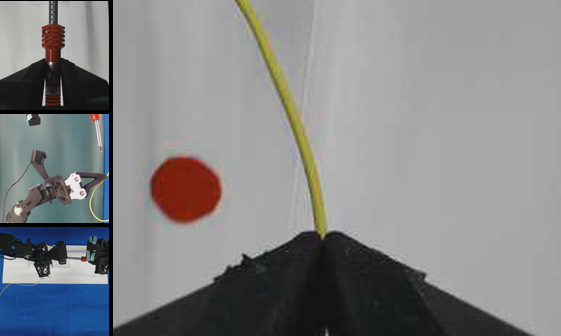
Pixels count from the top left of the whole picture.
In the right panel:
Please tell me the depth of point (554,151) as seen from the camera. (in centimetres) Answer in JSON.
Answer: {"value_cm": 24.9}
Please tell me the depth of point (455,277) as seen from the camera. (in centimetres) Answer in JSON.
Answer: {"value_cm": 25.2}
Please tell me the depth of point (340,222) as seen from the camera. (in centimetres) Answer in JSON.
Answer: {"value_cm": 24.9}
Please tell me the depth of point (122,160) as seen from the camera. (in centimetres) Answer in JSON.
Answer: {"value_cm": 22.1}
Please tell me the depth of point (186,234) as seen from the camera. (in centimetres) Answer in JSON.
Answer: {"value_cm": 22.3}
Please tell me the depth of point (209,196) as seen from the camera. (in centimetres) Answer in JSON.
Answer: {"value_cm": 22.1}
